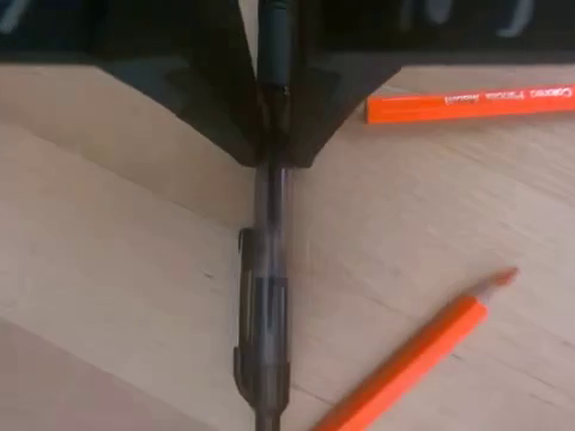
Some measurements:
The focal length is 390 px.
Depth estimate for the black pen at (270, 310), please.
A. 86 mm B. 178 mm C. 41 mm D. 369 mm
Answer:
A
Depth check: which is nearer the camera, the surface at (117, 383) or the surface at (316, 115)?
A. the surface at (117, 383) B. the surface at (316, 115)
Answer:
B
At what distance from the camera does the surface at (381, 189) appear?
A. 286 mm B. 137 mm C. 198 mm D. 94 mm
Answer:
D
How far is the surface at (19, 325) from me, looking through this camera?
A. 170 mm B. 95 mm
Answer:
B
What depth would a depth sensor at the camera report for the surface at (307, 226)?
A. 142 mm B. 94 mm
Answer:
B
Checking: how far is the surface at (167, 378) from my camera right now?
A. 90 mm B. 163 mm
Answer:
A
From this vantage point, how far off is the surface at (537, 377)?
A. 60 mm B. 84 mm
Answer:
B
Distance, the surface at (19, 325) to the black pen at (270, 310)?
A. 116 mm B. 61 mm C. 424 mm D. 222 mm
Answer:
B
